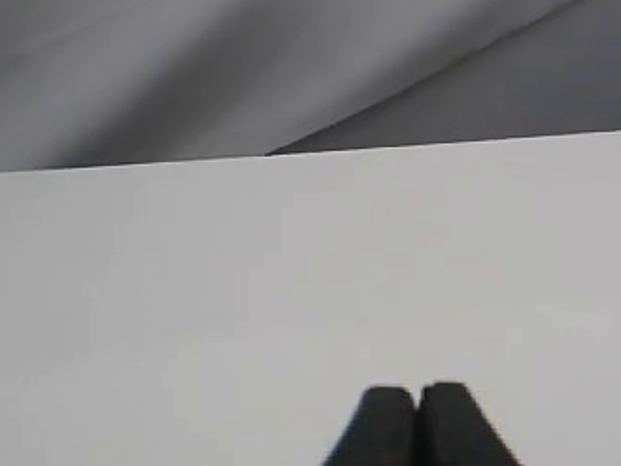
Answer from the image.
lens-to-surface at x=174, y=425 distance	45.4 cm
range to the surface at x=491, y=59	99.0 cm
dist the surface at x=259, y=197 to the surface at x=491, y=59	42.4 cm
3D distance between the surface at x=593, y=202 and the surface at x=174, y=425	32.9 cm
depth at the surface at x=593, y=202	62.3 cm
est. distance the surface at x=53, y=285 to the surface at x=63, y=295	1.6 cm
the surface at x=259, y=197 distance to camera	67.4 cm
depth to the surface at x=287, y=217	63.9 cm
